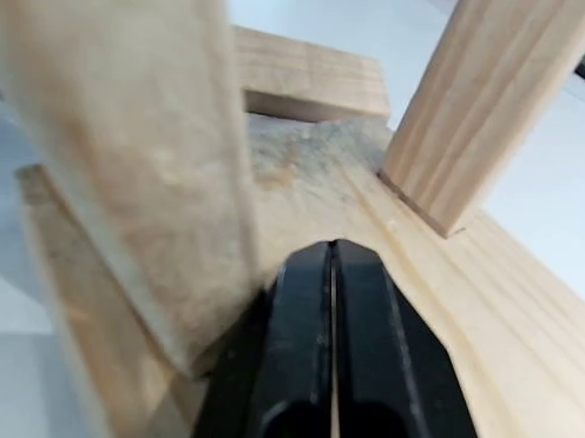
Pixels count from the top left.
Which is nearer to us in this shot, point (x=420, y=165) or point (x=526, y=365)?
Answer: point (x=526, y=365)
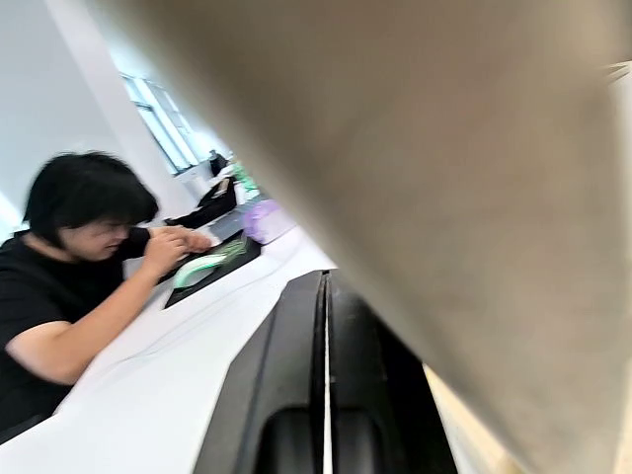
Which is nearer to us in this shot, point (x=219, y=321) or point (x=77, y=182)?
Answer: point (x=219, y=321)
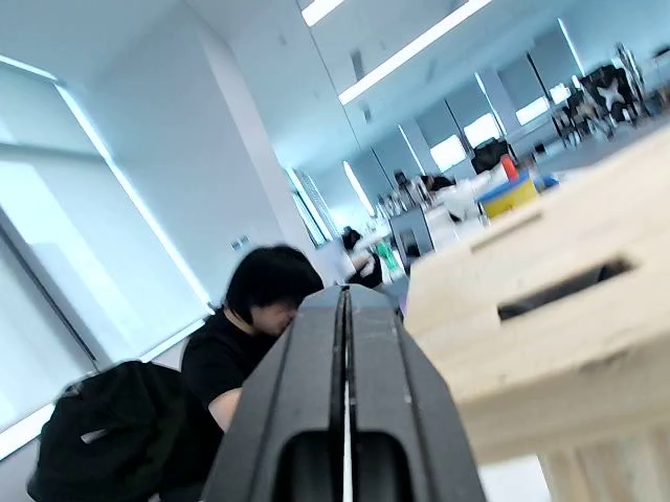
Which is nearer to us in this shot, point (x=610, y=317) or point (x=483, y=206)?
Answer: point (x=610, y=317)
